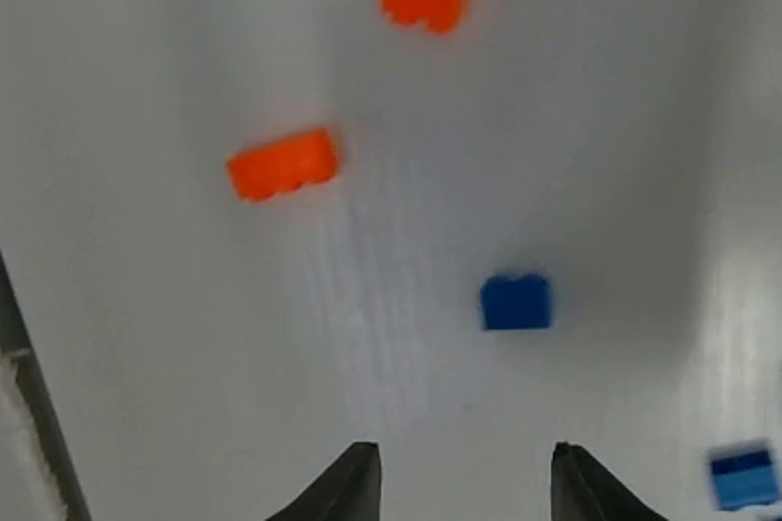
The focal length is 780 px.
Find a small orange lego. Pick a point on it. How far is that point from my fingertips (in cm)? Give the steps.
Where the fingertips would meet: at (463, 462), depth ~ 14.9 cm
Small orange lego: at (273, 170), depth ~ 18.0 cm
Forward = object depth - fingertip depth = 18.0 - 14.9 = 3.1 cm
Right of the fingertips ~ -4.5 cm
Down from the fingertips ~ -6.3 cm
Total distance = sqrt(forward**2 + right**2 + down**2) = sqrt(3.1**2 + (-4.5)**2 + (-6.3)**2) = 8.3 cm
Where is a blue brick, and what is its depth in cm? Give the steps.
Position in the image: (514, 300)
Opposite edges: (480, 302), (549, 302)
Size in pixels = 549 - 480 = 69 px
True size ~ 1.6 cm
Distance from the camera = focal length * true size / size in pixels = 780 * 1.6 / 69 = 18.1 cm
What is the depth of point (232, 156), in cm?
18.6
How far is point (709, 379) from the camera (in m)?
0.18
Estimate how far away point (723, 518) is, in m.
0.19
